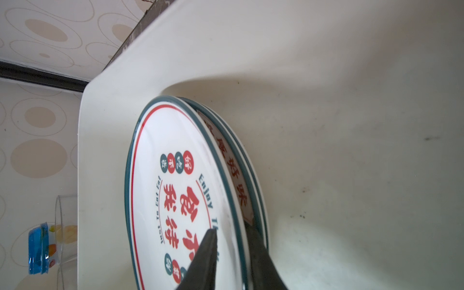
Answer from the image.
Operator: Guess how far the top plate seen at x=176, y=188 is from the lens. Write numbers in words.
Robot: Six inches.
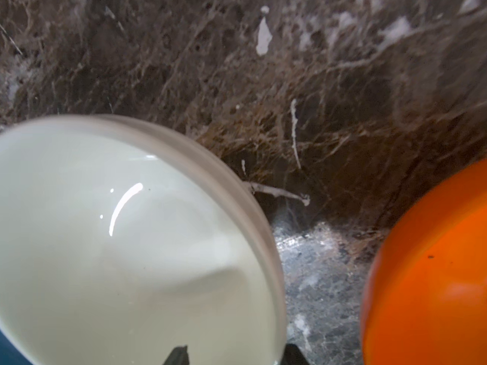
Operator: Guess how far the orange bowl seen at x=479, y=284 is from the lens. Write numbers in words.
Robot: Four inches.
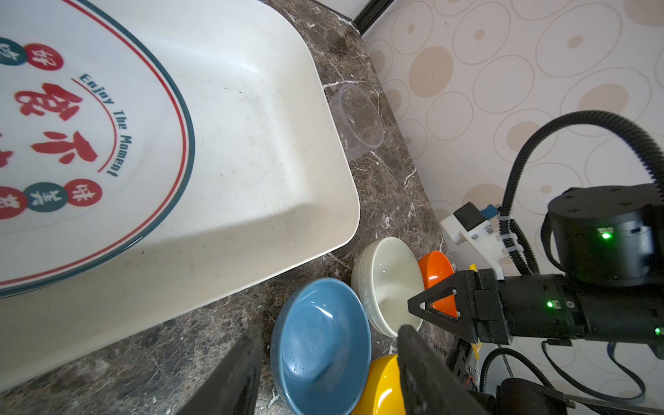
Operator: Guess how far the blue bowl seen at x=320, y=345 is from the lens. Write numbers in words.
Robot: Ten inches.
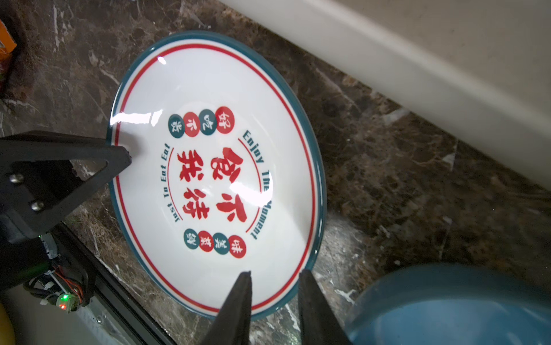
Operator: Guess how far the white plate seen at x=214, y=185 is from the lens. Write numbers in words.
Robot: Six inches.
